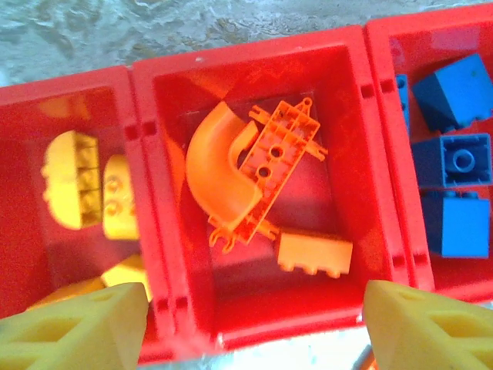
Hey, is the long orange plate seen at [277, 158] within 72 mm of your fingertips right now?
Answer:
no
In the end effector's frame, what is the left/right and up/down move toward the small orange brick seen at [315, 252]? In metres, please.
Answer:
The gripper should go 0.04 m to the right and 0.05 m down.
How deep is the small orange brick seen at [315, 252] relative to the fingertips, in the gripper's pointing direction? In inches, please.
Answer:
I'd say 4 in.
